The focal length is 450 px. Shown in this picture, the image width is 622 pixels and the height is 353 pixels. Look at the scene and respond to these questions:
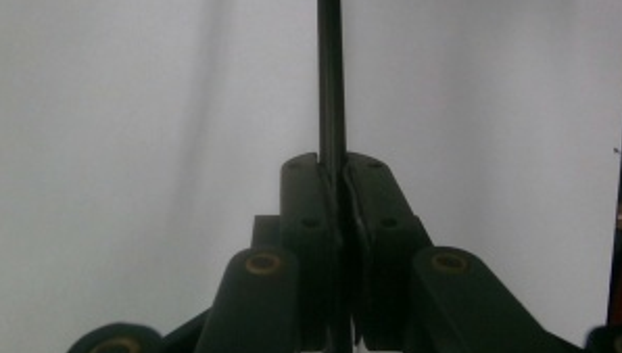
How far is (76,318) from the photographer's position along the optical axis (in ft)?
0.429

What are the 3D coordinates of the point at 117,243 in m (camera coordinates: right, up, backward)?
(-0.060, -0.021, -0.138)

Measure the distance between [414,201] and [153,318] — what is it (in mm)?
92

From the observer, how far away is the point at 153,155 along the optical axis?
0.477 ft

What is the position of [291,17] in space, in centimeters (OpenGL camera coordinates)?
(-0.7, 5.9, -16.5)

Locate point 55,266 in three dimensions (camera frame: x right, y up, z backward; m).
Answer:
(-0.077, -0.027, -0.133)

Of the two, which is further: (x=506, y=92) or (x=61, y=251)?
(x=506, y=92)

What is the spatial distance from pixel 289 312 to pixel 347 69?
119mm

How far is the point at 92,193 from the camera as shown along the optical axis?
0.139 metres

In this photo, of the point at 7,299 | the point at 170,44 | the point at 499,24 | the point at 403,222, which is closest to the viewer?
the point at 403,222

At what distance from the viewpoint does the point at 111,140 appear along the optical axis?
0.144m

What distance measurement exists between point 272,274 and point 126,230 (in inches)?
3.40

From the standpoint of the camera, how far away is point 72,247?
13.5cm

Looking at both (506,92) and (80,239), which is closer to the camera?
(80,239)

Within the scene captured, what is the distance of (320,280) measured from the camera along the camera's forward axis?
79 millimetres

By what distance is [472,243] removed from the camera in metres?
0.158

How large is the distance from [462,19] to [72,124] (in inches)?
5.81

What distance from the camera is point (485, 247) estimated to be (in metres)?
0.158

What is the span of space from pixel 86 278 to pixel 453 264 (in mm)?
110

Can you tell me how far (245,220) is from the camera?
0.479ft

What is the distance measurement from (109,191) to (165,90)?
0.038 m

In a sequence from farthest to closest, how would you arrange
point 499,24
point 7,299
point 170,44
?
point 499,24 → point 170,44 → point 7,299
